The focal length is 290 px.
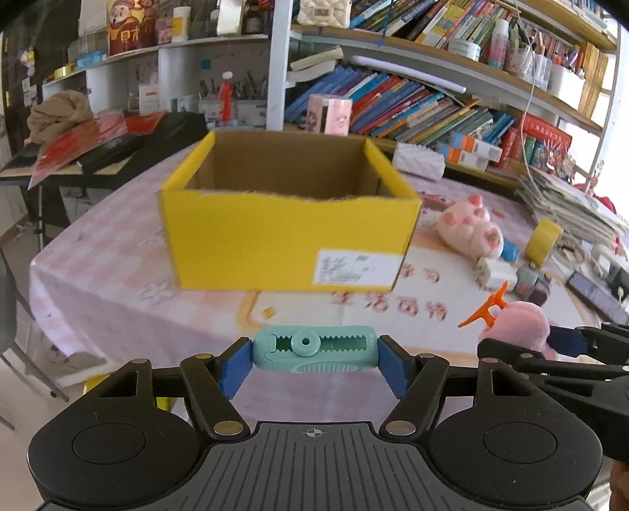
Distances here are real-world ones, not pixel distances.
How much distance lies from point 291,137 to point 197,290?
0.258m

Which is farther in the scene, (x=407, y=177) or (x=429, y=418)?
(x=407, y=177)

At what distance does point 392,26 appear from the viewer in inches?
20.60

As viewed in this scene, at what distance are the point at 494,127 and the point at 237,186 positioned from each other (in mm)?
700

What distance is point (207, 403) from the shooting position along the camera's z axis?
6.9cm

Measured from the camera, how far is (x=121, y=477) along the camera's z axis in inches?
1.46

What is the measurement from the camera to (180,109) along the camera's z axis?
793 mm

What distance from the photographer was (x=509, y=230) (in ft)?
1.646

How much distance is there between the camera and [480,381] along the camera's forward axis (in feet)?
0.247

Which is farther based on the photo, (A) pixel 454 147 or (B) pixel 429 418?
(A) pixel 454 147

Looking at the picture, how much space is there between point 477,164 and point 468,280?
1.560ft

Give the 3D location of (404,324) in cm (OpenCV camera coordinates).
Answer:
(9.0, 5.5, 29.0)

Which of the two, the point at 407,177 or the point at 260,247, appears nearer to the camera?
the point at 260,247

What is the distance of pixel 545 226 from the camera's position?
0.377 metres

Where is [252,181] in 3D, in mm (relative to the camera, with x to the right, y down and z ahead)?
(-100, -140, 435)

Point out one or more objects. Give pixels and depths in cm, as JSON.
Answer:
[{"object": "teal plastic cutter", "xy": [315, 349], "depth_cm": 13.3}, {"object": "open yellow cardboard box", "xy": [287, 228], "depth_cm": 25.8}]

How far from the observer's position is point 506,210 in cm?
58.6

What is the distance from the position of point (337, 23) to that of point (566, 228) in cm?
70.3
